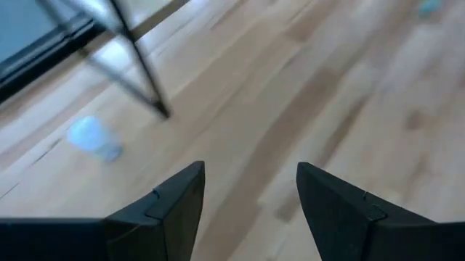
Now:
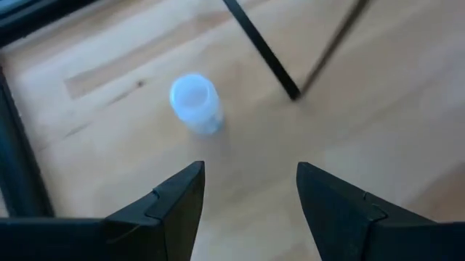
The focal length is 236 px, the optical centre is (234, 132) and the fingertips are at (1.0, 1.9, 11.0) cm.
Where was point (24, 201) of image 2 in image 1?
out of view
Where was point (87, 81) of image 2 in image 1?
[16, 151]
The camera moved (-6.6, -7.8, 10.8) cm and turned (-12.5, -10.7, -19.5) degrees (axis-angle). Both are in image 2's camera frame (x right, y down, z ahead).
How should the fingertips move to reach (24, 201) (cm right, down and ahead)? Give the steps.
In image 1: out of view, so can't triangulate
Estimated depth ≈ 18.9 cm
Right of the camera ≈ -17.0 cm
Down from the camera ≈ 5.6 cm
From the fingertips = (right, down, depth) − fingertips = (-17.0, 5.6, 18.9) − (1.0, 1.9, 11.0) = (-18.0, 3.7, 7.9) cm
Between the fingers? no
